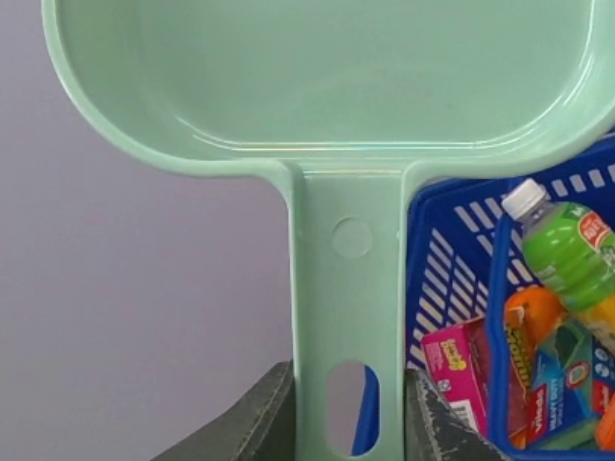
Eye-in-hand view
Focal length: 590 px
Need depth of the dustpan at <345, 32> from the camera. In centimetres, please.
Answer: About 15.8 centimetres.
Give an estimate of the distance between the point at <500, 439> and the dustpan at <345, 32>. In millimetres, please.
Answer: Around 282 millimetres.
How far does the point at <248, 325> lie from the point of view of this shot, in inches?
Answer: About 22.0 inches from the camera.
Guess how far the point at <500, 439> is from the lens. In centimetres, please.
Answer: Somewhere near 34.5 centimetres.
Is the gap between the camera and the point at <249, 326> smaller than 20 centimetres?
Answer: no
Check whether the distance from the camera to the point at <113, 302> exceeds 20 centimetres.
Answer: yes
